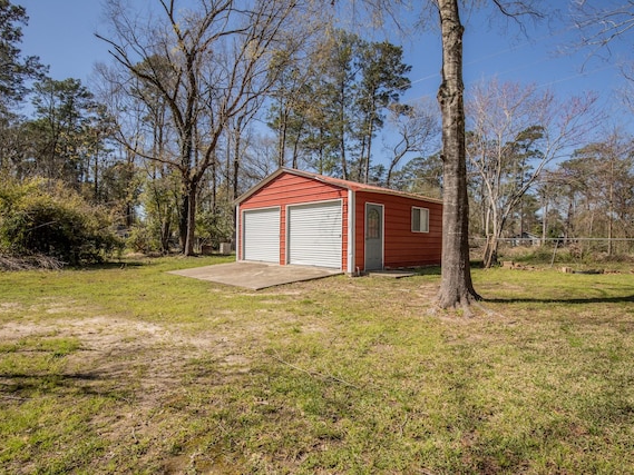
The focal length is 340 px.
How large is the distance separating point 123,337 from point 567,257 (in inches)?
588

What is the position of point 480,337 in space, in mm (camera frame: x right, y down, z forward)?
(1851, 1132, 3783)

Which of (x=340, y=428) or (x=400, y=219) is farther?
(x=400, y=219)

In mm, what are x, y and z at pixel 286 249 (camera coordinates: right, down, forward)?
(-965, 396, 10907)

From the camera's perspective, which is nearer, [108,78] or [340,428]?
[340,428]

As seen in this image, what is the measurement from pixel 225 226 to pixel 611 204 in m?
19.2

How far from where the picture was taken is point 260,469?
1673mm

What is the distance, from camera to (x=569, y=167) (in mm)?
13554

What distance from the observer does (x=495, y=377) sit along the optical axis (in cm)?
272

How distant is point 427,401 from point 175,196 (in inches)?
700

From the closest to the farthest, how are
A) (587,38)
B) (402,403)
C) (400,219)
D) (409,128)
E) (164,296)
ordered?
(402,403) → (587,38) → (164,296) → (400,219) → (409,128)

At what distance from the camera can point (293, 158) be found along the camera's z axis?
78.6 feet

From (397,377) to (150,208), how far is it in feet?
59.3

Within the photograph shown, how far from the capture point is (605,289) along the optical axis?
6.87 metres

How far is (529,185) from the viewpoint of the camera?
1261cm

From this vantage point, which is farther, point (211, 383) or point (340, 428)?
point (211, 383)

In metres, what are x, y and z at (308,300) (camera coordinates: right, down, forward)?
(-0.15, 1.11, 5.89)

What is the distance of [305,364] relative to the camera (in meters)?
3.00

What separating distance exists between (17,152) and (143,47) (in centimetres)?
1593

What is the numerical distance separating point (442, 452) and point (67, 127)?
3427cm

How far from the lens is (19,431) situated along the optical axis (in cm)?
195

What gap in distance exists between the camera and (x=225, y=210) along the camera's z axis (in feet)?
72.8

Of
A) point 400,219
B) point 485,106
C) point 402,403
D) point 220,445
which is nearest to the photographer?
point 220,445
